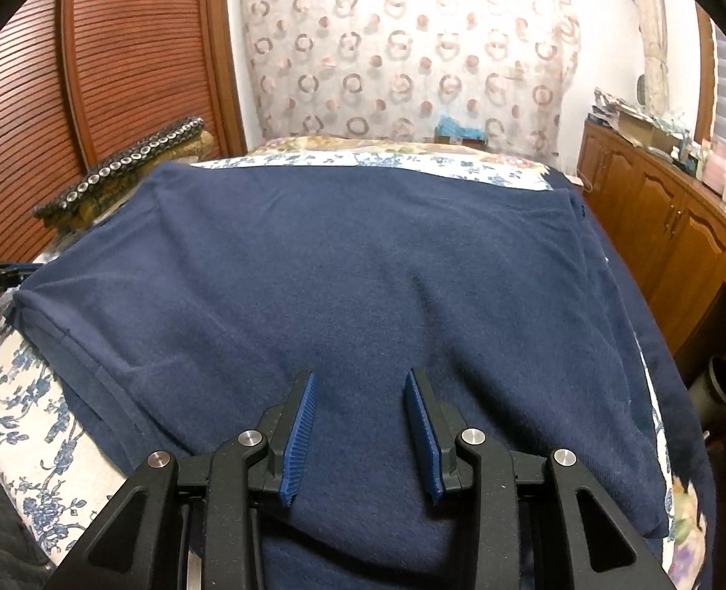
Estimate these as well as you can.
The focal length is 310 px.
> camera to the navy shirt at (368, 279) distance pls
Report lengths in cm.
About 18.0 cm
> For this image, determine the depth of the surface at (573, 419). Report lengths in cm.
About 9.8 cm
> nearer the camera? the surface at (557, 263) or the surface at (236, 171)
The surface at (557, 263)
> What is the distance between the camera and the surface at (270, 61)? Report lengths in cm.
About 171.9 cm
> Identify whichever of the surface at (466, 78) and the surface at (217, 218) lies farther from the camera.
The surface at (466, 78)
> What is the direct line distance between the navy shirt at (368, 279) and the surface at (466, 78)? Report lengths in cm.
About 207.4 cm
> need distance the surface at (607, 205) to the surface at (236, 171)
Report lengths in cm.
About 190.7 cm
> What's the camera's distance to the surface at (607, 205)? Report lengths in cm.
About 134.2 cm
